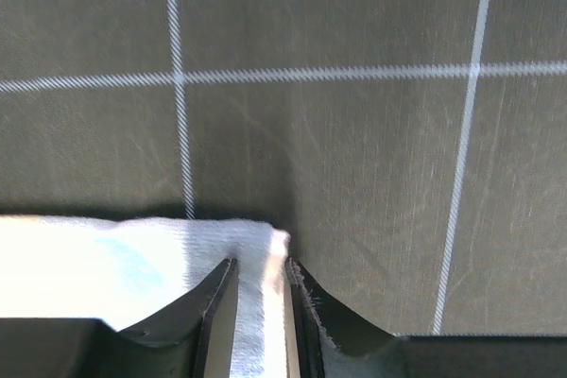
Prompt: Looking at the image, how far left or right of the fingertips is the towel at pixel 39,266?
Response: 9.5 cm to the left

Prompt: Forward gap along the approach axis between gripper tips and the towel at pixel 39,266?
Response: about 0.5 cm

